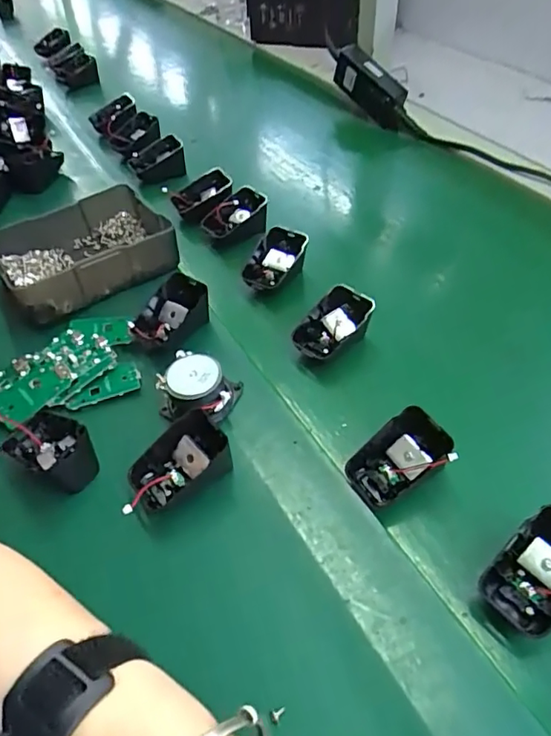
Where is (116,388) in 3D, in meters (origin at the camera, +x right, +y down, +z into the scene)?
(-0.130, 0.017, 0.444)

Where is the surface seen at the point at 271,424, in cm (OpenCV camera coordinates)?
(-0.3, 4.3, 41.9)

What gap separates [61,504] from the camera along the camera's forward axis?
0.394 m

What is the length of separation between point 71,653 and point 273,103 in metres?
1.181

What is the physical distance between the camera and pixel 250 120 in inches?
50.86

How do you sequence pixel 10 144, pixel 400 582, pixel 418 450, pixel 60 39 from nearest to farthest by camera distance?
pixel 400 582 < pixel 418 450 < pixel 10 144 < pixel 60 39

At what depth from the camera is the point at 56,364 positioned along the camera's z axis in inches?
17.79

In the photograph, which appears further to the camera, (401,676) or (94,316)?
(94,316)

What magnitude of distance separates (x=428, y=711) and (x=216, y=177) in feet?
1.774

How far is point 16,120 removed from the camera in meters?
0.685

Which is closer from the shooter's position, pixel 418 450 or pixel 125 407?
pixel 418 450

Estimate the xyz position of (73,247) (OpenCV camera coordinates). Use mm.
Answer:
(-218, -130, 586)

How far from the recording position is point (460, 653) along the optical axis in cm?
29.9

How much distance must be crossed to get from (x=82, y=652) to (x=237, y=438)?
7.72 inches

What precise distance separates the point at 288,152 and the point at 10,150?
0.709m

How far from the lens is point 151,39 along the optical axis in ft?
4.029

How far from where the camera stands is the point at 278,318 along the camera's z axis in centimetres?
49.6

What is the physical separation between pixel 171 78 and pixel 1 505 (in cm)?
123.1

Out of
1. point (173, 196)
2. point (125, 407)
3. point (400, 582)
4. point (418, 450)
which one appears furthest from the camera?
point (173, 196)

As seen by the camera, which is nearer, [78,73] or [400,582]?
[400,582]

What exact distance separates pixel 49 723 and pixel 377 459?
9.78 inches

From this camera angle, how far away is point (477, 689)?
286 mm

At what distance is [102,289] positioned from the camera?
518 millimetres
